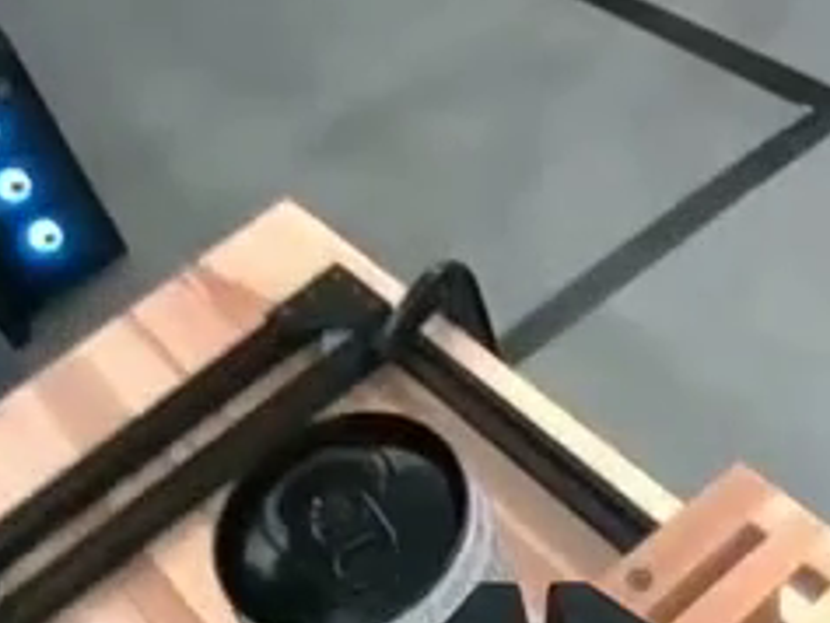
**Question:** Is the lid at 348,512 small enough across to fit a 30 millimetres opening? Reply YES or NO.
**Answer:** NO

